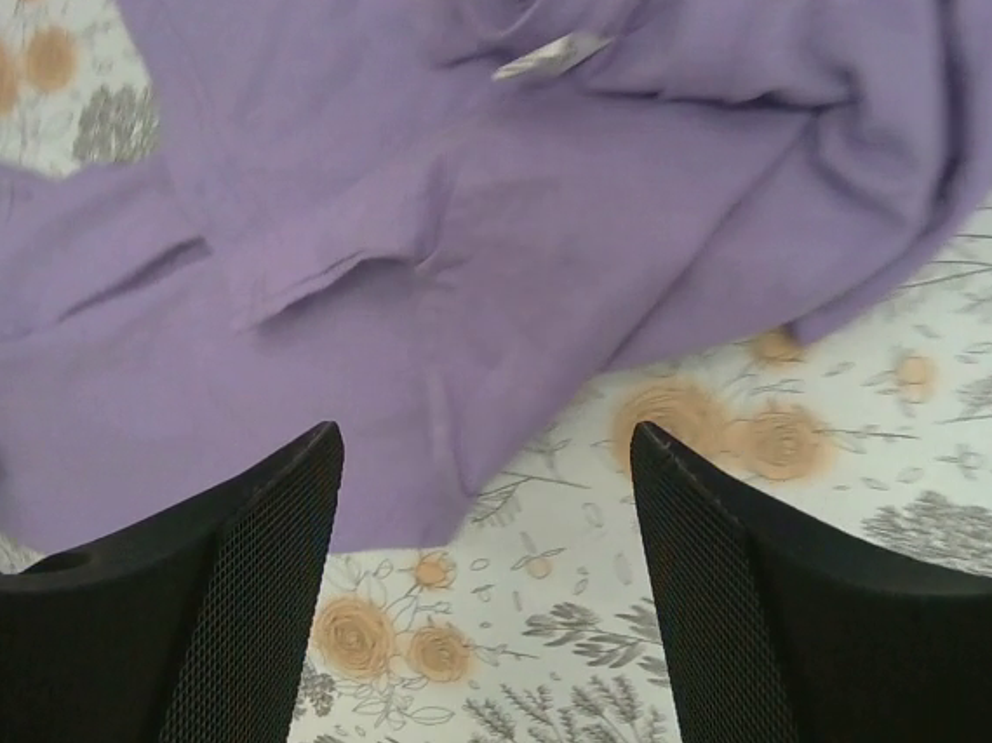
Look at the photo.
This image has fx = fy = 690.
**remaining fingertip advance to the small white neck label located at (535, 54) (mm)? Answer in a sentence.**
Projected onto the approach axis, the distance from the fingertips to the small white neck label located at (535, 54) comes to 150mm.

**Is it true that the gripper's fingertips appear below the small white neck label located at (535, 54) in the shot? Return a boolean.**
True.

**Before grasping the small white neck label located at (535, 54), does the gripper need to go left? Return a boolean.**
False

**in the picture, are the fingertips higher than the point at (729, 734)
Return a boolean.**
True.

